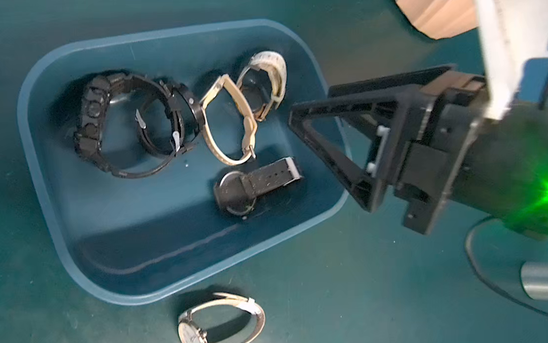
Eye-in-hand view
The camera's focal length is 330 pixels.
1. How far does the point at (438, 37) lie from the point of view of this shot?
0.525 metres
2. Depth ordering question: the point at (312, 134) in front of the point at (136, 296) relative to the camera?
no
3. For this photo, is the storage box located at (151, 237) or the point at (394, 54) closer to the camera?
the storage box located at (151, 237)
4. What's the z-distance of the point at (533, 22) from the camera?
0.167 metres
